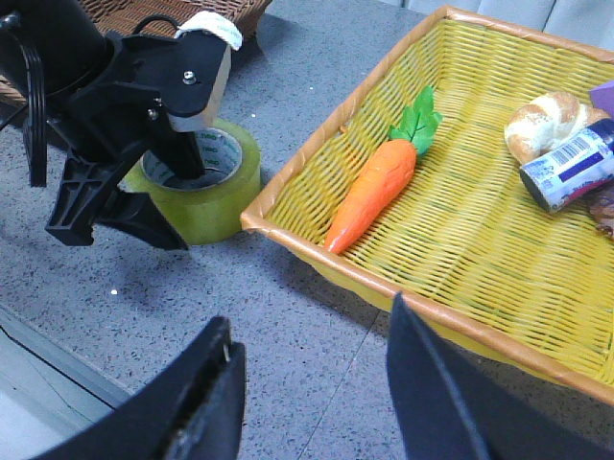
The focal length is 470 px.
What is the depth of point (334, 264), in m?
0.286
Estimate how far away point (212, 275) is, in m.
0.367
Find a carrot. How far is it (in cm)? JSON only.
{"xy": [374, 193], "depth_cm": 37.8}
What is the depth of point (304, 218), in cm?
35.6
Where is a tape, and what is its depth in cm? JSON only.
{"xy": [221, 196], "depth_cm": 35.9}
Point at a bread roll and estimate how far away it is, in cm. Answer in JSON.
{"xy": [547, 121], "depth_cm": 43.1}
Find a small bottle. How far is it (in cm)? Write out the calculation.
Location: (571, 163)
Edges: (563, 142), (591, 190)
Apparent size = √((591 - 563)² + (190 - 142)²) = 56 px
Real size ≈ 4.5 cm
Depth = focal length · real size / apparent size = 470 · 4.5 / 56 = 37.8 cm
